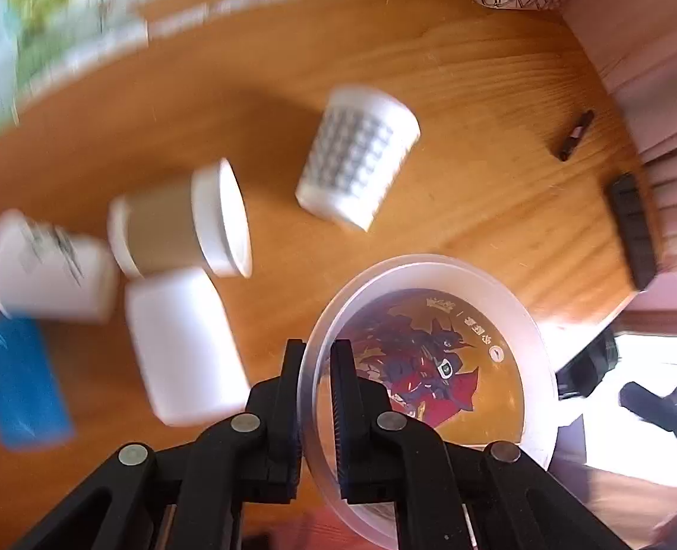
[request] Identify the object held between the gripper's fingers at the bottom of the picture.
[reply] A round tub with a cartoon picture
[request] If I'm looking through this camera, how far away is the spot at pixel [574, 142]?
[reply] 13.1 inches
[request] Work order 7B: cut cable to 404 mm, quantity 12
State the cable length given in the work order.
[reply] 404 mm
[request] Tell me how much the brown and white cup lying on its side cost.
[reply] Can't tell from the photo
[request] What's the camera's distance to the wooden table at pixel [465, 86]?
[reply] 12.5 inches
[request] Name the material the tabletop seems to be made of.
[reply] Wood
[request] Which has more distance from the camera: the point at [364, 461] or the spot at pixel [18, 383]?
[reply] the spot at pixel [18, 383]
